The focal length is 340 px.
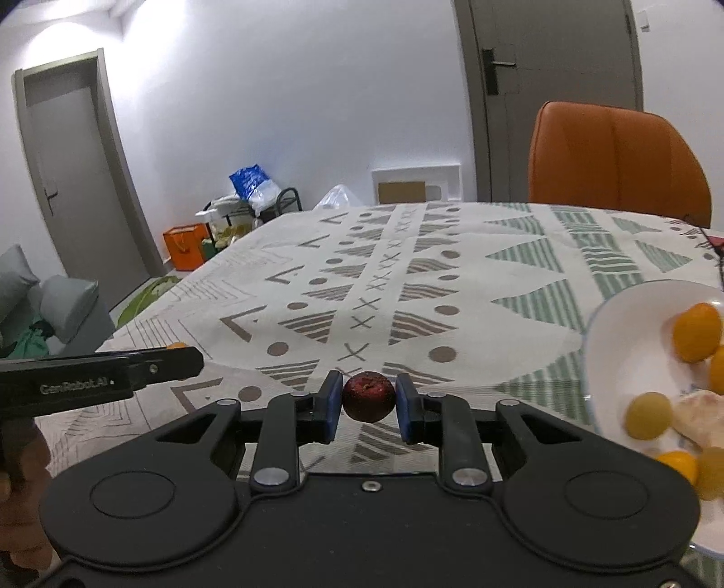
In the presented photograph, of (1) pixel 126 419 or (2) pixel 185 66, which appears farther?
(2) pixel 185 66

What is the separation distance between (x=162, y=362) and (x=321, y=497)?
131mm

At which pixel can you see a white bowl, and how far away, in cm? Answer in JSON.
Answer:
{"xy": [609, 335], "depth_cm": 16.3}

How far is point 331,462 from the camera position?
0.547 ft

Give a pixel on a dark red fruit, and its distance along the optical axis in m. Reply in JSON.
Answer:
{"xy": [368, 396], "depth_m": 0.115}

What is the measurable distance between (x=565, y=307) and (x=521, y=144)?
1459 mm

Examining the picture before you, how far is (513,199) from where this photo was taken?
1.53 meters

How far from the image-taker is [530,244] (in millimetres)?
324

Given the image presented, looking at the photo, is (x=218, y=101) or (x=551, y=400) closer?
(x=551, y=400)

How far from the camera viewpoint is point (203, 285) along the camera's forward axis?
1.237ft

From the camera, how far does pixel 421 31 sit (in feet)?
3.95

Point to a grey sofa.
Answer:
(50, 308)

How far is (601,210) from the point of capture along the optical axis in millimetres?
385

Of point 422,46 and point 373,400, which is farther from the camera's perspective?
point 422,46

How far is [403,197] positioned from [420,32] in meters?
0.86

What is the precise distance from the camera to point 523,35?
1.06 m

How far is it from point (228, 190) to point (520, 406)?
230.0 centimetres

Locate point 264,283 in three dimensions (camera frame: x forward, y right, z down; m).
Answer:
(0.352, -0.116, -0.016)

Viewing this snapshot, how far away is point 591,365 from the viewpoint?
14.3cm

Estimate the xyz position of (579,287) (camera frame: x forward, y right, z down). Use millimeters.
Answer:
(251, 178, -9)
